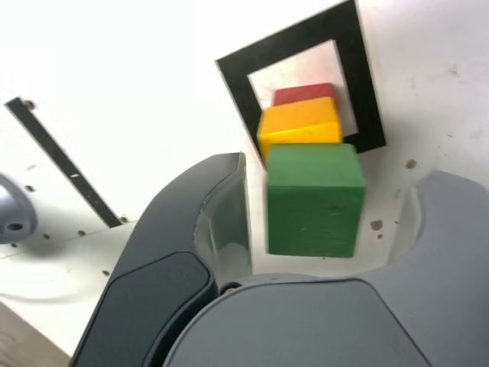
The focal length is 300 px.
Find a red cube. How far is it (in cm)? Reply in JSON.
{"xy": [302, 94], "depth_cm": 20.6}
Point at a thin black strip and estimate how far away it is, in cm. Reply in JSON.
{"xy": [61, 164], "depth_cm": 28.7}
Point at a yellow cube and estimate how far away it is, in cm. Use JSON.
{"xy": [299, 123], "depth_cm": 15.2}
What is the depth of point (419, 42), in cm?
18.8
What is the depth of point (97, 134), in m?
0.261
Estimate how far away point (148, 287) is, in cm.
6.7
